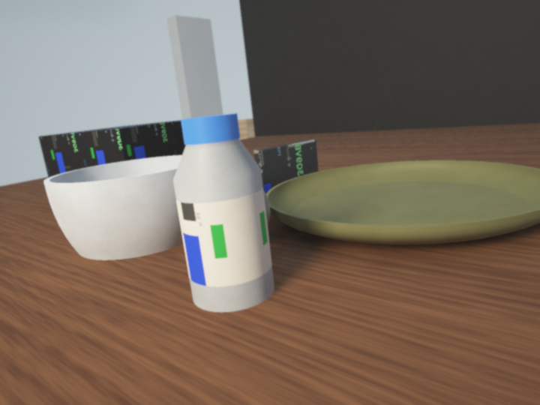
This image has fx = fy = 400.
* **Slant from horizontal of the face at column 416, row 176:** 27°
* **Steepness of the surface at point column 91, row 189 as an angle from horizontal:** 89°
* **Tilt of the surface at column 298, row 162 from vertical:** 0°
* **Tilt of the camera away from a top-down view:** 76°
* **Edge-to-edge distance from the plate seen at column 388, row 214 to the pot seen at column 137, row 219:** 50 mm
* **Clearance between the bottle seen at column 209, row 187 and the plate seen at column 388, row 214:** 47 mm
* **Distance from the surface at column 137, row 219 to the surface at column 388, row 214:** 203 mm
